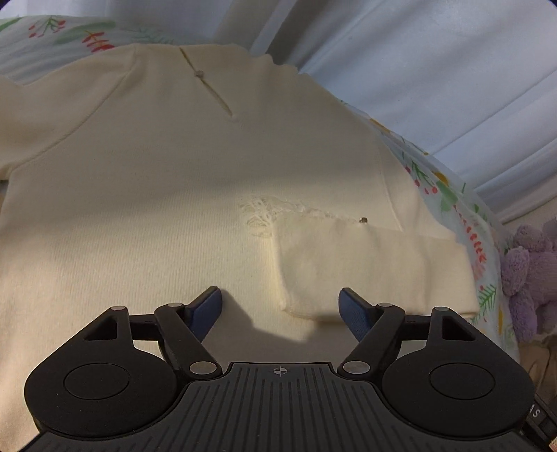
<question>depth of pixel (237, 41)
A) 29.1 cm
B) 15.5 cm</question>
<answer>A</answer>
<question>Check: pixel (392, 134) nearer than 18 cm to camera?
A) No
B) Yes</question>
<answer>A</answer>
<question>pixel (283, 308) further than 8 cm from cam
A) Yes
B) No</question>
<answer>A</answer>
